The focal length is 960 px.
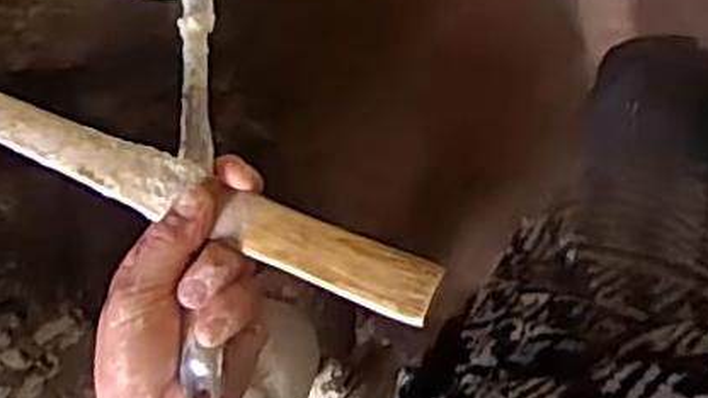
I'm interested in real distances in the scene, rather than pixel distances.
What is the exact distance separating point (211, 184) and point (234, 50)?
3.663ft

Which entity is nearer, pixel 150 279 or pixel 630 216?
pixel 150 279

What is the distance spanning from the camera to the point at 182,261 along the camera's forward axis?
423 mm

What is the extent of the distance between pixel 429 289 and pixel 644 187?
20.1 centimetres

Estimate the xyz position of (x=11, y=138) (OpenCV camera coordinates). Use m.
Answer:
(-0.182, -0.032, 0.501)

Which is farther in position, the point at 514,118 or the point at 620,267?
the point at 514,118

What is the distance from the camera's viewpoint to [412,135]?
1474 millimetres

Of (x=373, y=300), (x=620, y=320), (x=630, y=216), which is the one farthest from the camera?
(x=630, y=216)

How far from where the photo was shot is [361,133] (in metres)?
1.500

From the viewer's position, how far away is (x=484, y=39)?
1428 millimetres

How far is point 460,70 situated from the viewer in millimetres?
1445

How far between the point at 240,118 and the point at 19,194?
17.38 inches

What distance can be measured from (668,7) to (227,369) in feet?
3.725

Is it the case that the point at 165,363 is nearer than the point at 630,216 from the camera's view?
Yes

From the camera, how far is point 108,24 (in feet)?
4.044

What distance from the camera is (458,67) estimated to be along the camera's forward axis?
1.446 m

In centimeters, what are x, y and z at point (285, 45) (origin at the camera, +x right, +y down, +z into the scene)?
(-10.9, -24.0, 150.8)

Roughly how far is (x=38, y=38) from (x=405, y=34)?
556mm

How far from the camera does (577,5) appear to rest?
4.253 feet

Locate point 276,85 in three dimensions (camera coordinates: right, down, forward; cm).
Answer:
(-12.4, -17.9, 152.8)

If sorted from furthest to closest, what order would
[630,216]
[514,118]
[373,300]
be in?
[514,118], [630,216], [373,300]

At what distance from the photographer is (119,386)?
0.414 metres

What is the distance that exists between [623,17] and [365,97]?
0.397 m
